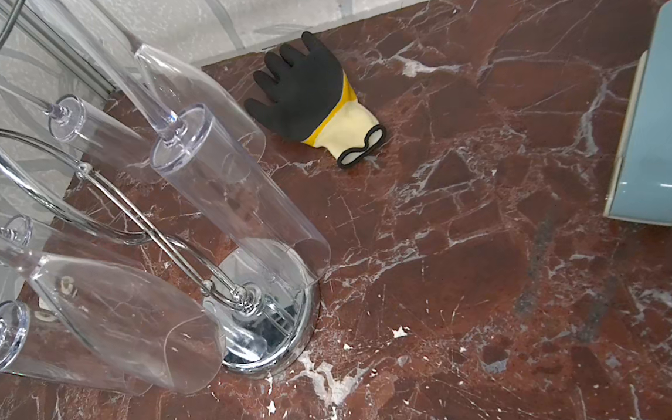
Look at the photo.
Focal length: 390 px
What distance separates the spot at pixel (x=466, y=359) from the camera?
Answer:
34.3 cm
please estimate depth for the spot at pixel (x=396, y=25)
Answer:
55.0 cm
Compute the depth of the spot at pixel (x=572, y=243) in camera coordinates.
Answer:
35.8 cm
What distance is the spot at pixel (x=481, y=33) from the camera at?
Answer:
49.1 cm
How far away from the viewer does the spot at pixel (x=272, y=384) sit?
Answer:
38.8 cm
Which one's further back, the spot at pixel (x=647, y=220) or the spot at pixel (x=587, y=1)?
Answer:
the spot at pixel (x=587, y=1)
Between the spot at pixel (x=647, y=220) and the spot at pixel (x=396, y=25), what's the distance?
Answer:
34.9 cm
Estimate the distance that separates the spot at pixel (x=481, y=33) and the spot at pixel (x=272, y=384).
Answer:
42.4 cm
